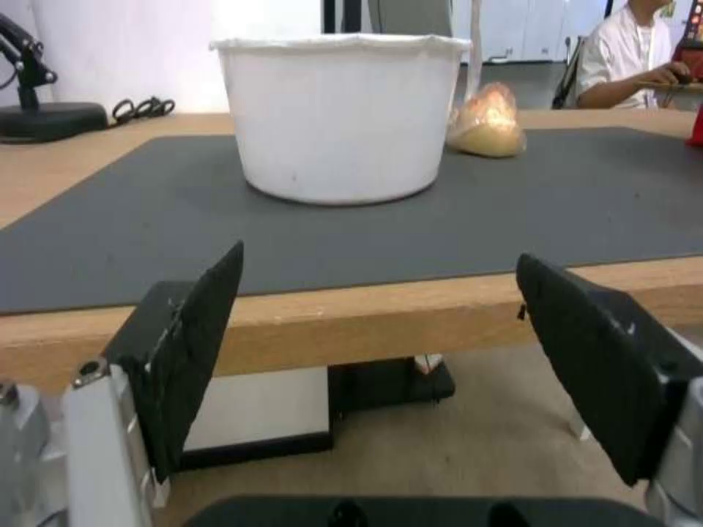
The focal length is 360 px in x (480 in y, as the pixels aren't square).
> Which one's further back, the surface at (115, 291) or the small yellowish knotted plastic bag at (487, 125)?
small yellowish knotted plastic bag at (487, 125)
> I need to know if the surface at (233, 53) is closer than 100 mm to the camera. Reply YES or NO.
NO
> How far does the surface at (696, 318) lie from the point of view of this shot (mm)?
229
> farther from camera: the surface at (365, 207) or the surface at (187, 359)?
surface at (365, 207)
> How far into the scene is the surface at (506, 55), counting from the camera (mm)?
2699
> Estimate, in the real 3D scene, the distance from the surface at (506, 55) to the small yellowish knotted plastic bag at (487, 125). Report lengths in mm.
2739
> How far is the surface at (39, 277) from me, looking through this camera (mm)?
210
